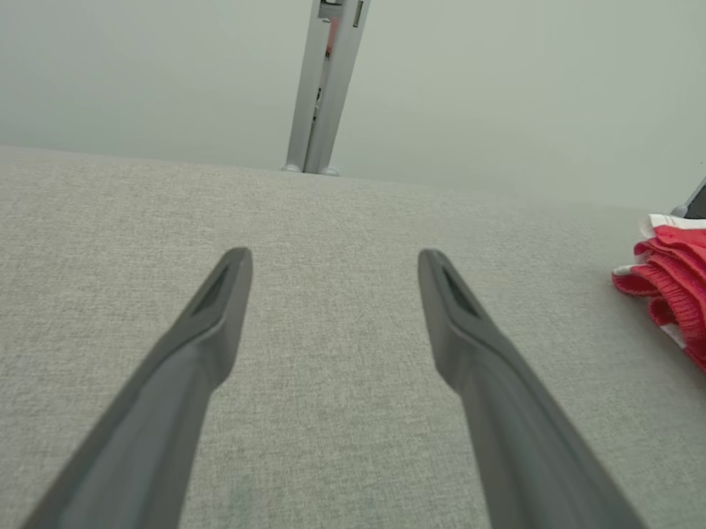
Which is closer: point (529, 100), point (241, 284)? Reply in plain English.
Pretty sure it's point (241, 284).
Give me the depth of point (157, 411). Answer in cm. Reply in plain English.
About 6.3 centimeters.
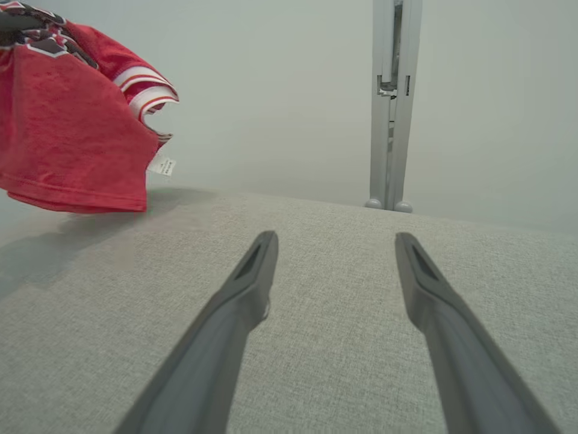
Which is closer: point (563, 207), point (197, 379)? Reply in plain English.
Pretty sure it's point (197, 379).
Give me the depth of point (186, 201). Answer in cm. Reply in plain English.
About 44.7 centimeters.
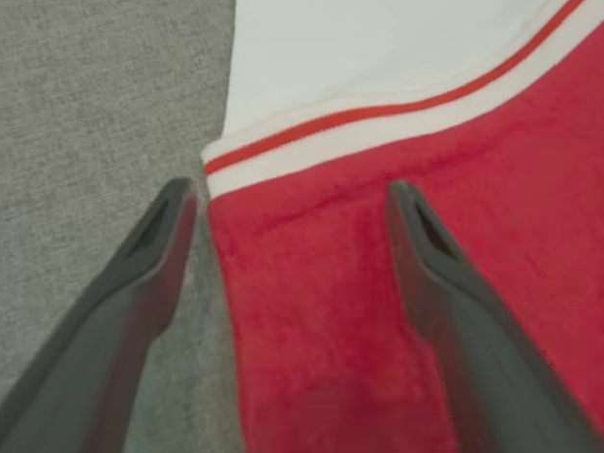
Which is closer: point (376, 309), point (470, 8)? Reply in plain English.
Pretty sure it's point (376, 309).
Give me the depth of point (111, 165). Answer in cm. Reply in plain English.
About 11.7 centimeters.
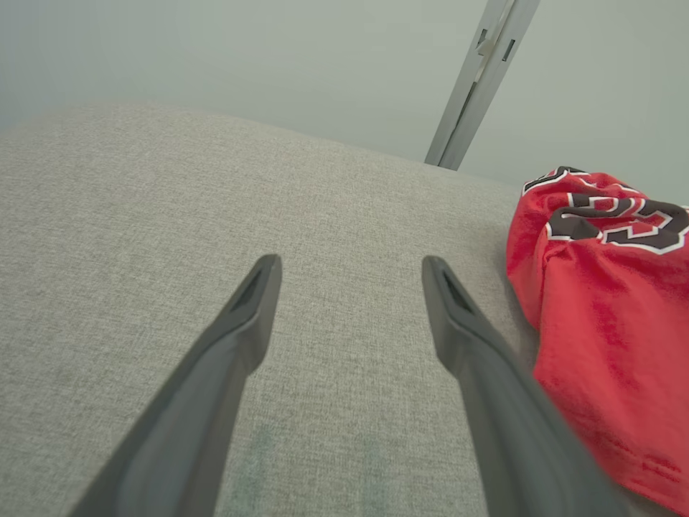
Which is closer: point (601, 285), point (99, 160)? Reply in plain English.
Pretty sure it's point (601, 285).
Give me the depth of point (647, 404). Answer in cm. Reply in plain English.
About 16.8 centimeters.
